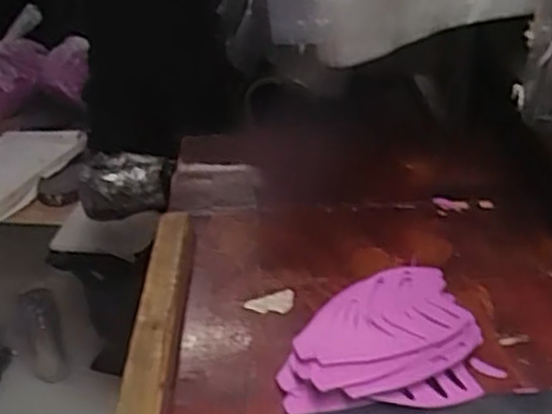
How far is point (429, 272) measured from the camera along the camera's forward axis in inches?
24.60

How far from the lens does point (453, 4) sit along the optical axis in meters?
0.68

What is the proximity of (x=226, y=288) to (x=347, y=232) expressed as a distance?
0.471ft

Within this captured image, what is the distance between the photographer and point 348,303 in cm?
60.4

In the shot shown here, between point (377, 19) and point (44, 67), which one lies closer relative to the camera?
point (377, 19)

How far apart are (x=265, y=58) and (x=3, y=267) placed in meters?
0.56

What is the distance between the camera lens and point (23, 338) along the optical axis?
1.43 m

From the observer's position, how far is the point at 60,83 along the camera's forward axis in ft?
4.81

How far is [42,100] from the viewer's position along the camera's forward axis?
1461mm

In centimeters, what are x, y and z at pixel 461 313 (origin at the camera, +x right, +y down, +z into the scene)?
(14.8, 8.5, 57.8)

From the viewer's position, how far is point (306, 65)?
1.04 metres

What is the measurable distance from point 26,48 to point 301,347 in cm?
120.3

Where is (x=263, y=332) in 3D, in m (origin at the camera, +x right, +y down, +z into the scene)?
(-0.011, 0.109, 0.640)

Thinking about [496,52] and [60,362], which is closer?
[496,52]

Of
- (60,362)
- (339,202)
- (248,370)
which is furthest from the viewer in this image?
(60,362)

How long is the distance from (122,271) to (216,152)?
0.34 m

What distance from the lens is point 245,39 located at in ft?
3.48

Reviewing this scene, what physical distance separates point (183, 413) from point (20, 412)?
3.121ft

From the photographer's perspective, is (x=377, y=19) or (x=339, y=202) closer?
(x=377, y=19)

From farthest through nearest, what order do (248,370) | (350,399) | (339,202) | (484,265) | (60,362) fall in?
(60,362), (339,202), (484,265), (248,370), (350,399)

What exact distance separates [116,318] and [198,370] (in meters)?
0.63

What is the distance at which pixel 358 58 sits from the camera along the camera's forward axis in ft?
2.20

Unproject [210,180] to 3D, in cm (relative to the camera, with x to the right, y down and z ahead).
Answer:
(-7.8, -3.1, 89.6)
